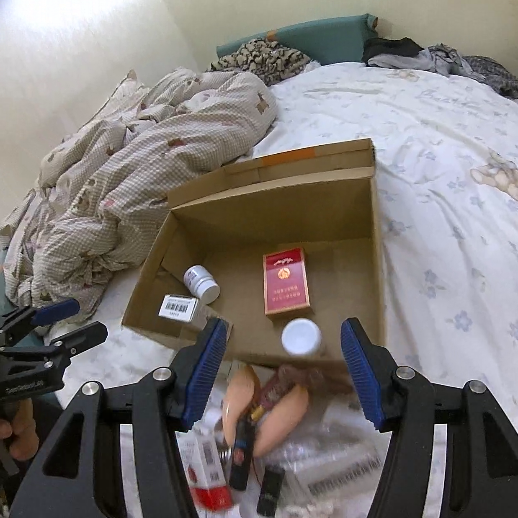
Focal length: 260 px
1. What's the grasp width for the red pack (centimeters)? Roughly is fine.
5 cm
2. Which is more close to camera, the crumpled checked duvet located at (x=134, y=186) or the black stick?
the black stick
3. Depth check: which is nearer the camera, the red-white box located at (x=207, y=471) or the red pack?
the red-white box
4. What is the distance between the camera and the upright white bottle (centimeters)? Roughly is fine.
23 cm
